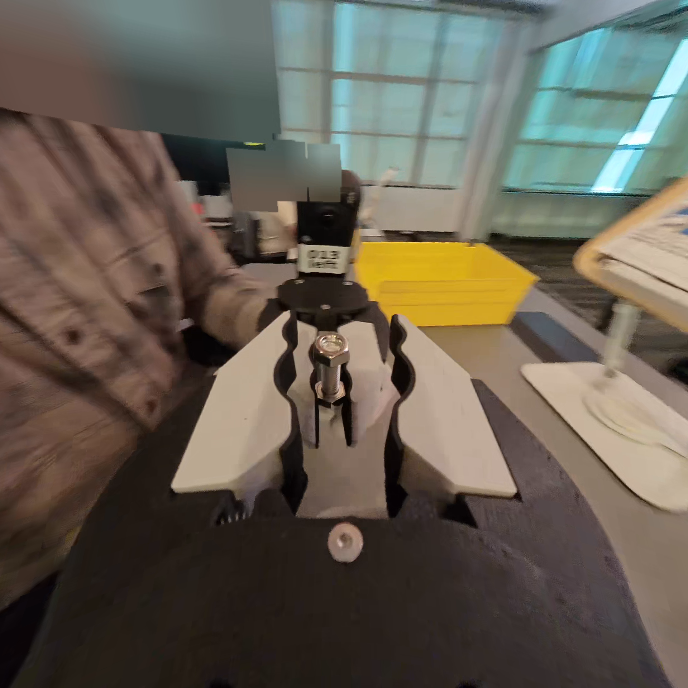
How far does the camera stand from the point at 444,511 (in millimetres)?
66

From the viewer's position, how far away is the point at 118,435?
10.50 inches

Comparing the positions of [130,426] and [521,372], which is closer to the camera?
[130,426]

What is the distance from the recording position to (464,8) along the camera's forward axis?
3350 millimetres

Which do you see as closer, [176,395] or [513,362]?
[176,395]

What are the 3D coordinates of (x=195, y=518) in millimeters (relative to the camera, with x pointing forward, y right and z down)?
(56, -29, 34)

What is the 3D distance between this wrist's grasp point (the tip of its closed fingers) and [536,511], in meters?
0.113

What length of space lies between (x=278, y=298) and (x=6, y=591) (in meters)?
0.291

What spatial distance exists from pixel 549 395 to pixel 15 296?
1.867 ft

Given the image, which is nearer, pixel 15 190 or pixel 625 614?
pixel 625 614

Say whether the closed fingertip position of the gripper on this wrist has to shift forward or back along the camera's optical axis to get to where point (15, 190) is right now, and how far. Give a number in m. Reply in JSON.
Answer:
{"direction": "forward", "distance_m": 0.052}

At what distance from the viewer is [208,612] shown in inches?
1.65

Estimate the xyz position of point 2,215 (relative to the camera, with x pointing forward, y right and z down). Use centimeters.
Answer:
(19.6, -23.2, -8.7)

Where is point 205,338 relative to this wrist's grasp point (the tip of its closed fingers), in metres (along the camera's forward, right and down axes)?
(0.305, -0.220, 0.007)

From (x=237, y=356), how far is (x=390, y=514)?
248 mm

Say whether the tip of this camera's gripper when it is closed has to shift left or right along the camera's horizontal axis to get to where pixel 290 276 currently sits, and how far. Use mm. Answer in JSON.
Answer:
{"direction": "left", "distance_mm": 139}

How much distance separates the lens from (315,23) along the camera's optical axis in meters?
3.775

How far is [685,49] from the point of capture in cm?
409.0

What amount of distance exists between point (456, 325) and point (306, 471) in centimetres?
40.3

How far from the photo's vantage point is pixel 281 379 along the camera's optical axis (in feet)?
0.320

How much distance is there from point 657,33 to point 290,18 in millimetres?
5019

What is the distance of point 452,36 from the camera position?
12.889 feet

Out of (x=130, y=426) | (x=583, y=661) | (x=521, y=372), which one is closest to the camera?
(x=583, y=661)

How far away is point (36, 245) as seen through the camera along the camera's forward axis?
0.212 metres

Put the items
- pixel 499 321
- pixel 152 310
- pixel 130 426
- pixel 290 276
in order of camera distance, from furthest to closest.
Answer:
pixel 290 276
pixel 499 321
pixel 152 310
pixel 130 426

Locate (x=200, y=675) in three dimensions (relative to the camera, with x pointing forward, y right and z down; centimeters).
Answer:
(3.7, -1.8, 4.2)

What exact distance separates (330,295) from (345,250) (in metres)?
0.037
